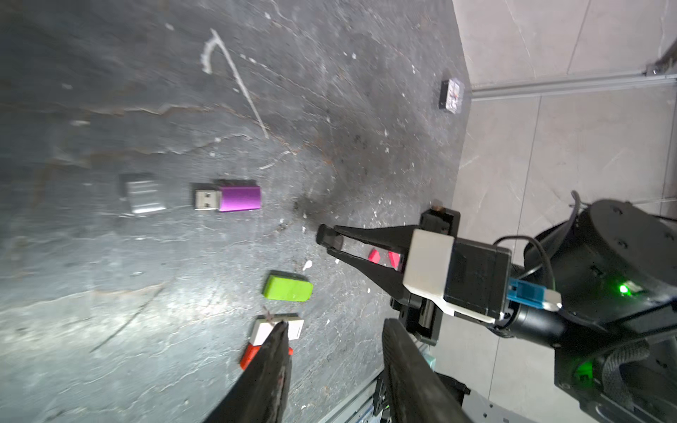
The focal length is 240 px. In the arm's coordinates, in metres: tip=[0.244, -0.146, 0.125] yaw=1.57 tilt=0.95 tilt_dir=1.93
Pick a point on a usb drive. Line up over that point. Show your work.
Usb drive: pixel (229, 198)
Going straight down, the gripper lands at: (206, 261)
Offset right in the image ≈ 0.014 m
Offset up in the image ≈ 0.040 m
Image right, in the arm's axes = (cos(yaw), sin(yaw)) = (cos(1.57), sin(1.57)) = (0.001, 1.000)
Image up, in the arm's axes = (-sin(yaw), cos(yaw)) = (-1.000, 0.001)
Move = offset right * image right + offset up * image up = 0.014 * (0.001, 1.000) + 0.040 * (-1.000, 0.001) = (-0.040, 0.014) m
Target = tip + move = (0.244, -0.146) + (-0.040, 0.014) = (0.204, -0.132) m
Distance to move = sqrt((-0.040)^2 + 0.014^2) = 0.042 m
Lined up to begin with (within 0.02 m)? 0.042 >= 0.02, so no
